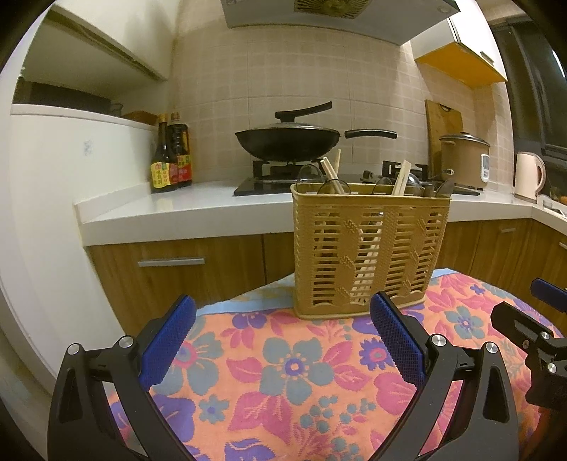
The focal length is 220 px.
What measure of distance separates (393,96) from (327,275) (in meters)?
1.06

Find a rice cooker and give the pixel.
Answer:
[464, 156]

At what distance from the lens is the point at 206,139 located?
32.32 inches

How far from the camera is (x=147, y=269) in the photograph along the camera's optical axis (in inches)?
14.38

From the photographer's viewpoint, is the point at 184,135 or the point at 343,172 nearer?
the point at 184,135

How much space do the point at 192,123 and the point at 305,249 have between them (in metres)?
0.86

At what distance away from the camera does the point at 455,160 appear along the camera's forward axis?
685mm

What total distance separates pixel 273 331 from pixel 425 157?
1.16 m

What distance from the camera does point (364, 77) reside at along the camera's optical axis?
30.55 inches

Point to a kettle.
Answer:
[528, 174]

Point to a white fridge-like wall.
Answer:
[42, 198]

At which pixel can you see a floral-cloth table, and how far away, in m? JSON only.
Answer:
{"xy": [283, 369], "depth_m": 0.176}

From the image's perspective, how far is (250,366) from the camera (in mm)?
177

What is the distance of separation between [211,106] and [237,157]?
10.37 inches

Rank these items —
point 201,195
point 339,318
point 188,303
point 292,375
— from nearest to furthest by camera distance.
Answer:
point 188,303
point 292,375
point 339,318
point 201,195

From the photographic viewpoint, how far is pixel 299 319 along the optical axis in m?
0.24

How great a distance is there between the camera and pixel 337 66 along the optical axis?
752 mm

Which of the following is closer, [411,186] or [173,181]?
[411,186]

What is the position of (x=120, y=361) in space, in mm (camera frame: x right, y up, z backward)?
(-56, -43, -49)

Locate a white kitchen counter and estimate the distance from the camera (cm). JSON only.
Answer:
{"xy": [184, 209], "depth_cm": 32.7}

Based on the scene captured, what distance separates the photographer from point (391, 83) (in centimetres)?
78.5

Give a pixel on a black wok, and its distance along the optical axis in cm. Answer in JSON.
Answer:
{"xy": [287, 141], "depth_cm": 51.0}

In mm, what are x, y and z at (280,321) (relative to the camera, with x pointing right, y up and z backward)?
(-3, -100, -238)
